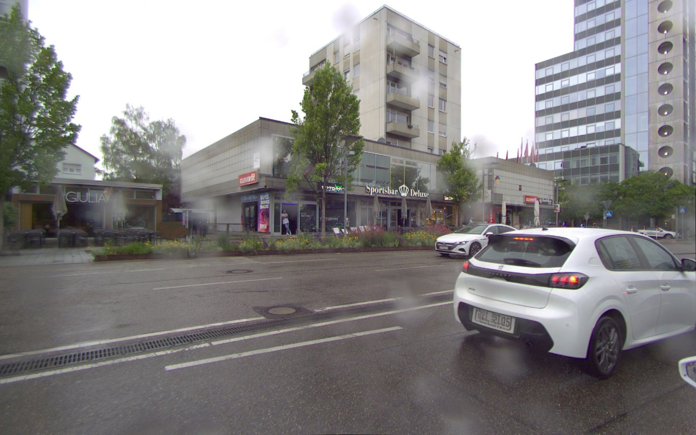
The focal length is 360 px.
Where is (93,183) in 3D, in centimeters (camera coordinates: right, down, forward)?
(-1883, -255, 2611)

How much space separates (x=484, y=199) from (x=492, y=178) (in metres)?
2.34

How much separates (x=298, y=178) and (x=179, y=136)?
53916mm

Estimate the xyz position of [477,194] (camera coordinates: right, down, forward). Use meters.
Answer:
(11.43, -2.21, 32.24)

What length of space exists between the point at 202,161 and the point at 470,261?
113 ft

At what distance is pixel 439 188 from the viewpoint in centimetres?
3229

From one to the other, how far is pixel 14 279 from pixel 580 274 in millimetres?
10853

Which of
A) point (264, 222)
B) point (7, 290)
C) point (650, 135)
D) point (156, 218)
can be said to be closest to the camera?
point (7, 290)

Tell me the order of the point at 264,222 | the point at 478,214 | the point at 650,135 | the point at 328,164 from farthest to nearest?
the point at 650,135, the point at 478,214, the point at 264,222, the point at 328,164

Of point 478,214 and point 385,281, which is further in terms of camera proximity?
point 478,214

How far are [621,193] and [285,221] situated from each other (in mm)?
67218

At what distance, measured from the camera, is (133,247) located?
12.7 m

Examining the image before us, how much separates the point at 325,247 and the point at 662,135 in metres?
74.0

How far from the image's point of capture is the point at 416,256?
14.2 meters

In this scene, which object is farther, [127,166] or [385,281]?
[127,166]

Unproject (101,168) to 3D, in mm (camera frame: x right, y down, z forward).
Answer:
(-42256, -8442, 60544)

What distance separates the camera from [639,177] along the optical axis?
59004 mm

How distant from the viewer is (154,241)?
12.7 meters

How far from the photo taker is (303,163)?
2633 cm

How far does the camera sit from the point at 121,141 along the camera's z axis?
57.5 metres

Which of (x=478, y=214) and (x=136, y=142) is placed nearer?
(x=478, y=214)

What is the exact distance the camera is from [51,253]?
13.1 meters

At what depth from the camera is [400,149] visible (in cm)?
3291
